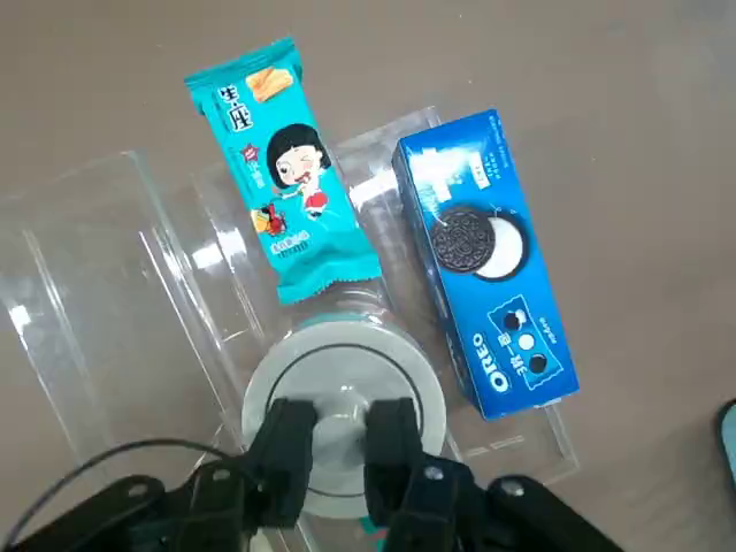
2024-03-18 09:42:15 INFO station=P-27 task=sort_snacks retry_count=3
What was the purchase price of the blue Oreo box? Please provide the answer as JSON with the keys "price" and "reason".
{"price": null, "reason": "The purchase price cannot be determined from the photo."}
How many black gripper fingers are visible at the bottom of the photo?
There are two black gripper fingers visible.
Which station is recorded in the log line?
Station P-27.
Tell me the distance from the viewpoint to the surface at (91,115). Don't use digits.
Thirteen inches
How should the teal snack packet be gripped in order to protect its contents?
It should be gripped gently, preferably by a sealed end, so that the contents are not crushed.
I'd like the distance from the camera to the surface at (537,533). Don't use digits.
Three inches
Checking: how far is the teal snack packet near (282,173) from my camera right now? Don't use digits.
Eight inches
is the blue Oreo box near (482,258) behind the surface at (173,442) depth-wise
No
